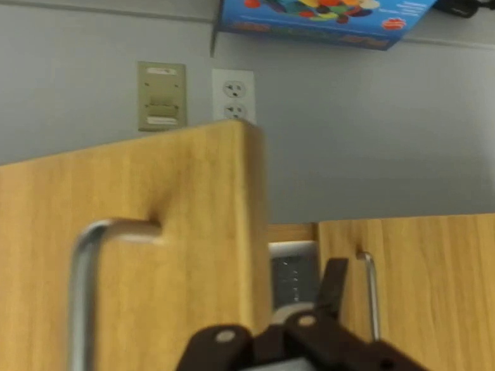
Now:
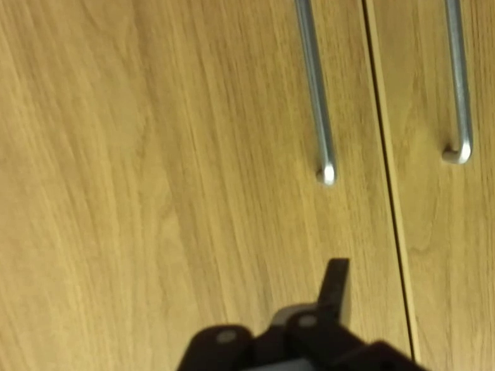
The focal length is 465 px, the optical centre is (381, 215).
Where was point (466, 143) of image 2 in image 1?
hidden
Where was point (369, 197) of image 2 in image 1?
out of view
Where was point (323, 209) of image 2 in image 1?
out of view
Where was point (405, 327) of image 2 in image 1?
out of view
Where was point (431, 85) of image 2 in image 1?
[360, 325]
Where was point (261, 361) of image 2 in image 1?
on the gripper
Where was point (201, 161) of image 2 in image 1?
out of view
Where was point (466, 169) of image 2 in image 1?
out of view
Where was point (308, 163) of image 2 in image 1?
out of view
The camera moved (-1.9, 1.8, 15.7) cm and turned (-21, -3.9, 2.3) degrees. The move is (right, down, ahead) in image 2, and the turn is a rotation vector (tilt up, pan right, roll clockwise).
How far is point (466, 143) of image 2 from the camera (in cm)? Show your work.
Match in image 1: hidden, so can't triangulate
Estimated depth: about 27.5 cm
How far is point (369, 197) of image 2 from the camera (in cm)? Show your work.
Match in image 1: out of view, so can't triangulate
Estimated depth: about 28.1 cm
